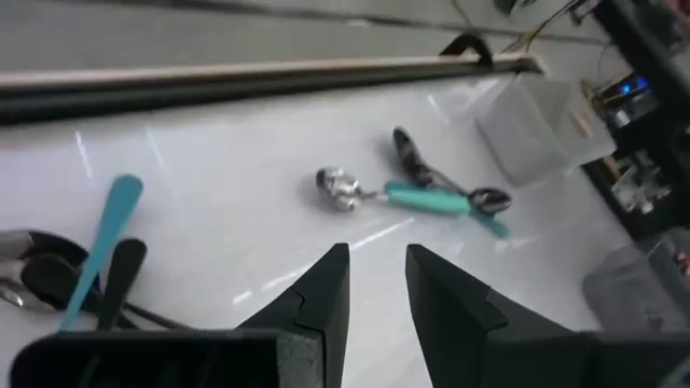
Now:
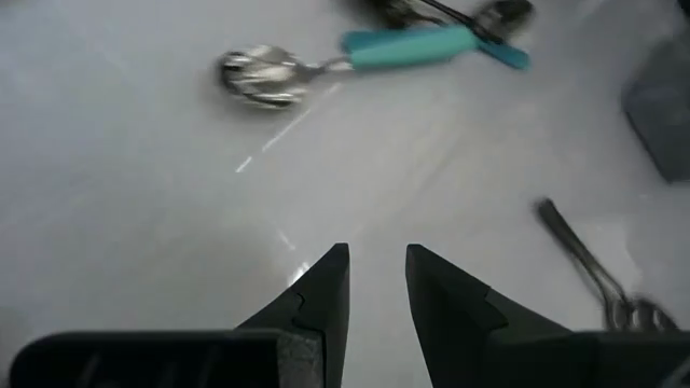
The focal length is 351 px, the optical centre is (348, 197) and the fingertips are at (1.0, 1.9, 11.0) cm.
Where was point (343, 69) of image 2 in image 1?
[384, 199]
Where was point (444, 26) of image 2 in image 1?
[452, 194]
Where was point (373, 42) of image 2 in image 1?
[405, 188]
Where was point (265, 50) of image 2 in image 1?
[342, 172]
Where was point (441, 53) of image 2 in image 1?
[447, 209]
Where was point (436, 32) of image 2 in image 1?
[445, 196]
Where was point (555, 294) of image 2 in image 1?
out of view
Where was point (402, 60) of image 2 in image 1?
[421, 205]
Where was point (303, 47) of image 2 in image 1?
[363, 179]
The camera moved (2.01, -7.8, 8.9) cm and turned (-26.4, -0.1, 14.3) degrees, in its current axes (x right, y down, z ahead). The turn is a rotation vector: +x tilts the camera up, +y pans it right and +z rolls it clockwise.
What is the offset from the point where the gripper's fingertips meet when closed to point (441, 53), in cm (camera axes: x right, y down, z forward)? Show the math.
In image 1: (447, 209)
Lens distortion: small
Corrected for the turn = (447, 209) rotated by (26.4, 0.1, -14.3) degrees = (437, 10)
Disparity in y = 10 - 53 = -43 px
Pixels from centre = 10 - 197 = -187 px
Depth = (focal length * move down - pixels from centre * move ahead) / disparity = (351 * (-7.8) - (-187) * 8.9) / (-43) = (-2737.8 - (-1664.3)) / (-43) = -1073.5 / (-43) = 25.0 cm
Right of the camera = (x - centre x) * depth / focal length = (441 - 348) * 25.0 / 351 = 6.6 cm
Down from the camera = (y - centre y) * depth / focal length = (53 - 197) * 25.0 / 351 = -10.3 cm
Offset = (right, down, depth) - fingertips = (6.6, -10.3, 25.0) - (1.0, 1.9, 11.0) = (5.6, -12.2, 14.0) cm
Would closing now pinch that exact spot? no
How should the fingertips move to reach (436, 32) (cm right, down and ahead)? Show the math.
In image 1: (445, 196)
Lens distortion: small
Corrected for the turn = (445, 196) rotated by (26.4, 0.1, -14.3) degrees = (433, -6)
Disparity in y = -6 - 32 = -38 px
Pixels from centre = -6 - 197 = -203 px
Depth = (focal length * move down - pixels from centre * move ahead) / disparity = (351 * (-7.8) - (-203) * 8.9) / (-38) = (-2737.8 - (-1806.7)) / (-38) = -931.1 / (-38) = 24.5 cm
Right of the camera = (x - centre x) * depth / focal length = (436 - 348) * 24.5 / 351 = 6.1 cm
Down from the camera = (y - centre y) * depth / focal length = (32 - 197) * 24.5 / 351 = -11.5 cm
Offset = (right, down, depth) - fingertips = (6.1, -11.5, 24.5) - (1.0, 1.9, 11.0) = (5.1, -13.4, 13.5) cm
Would closing now pinch that exact spot? no
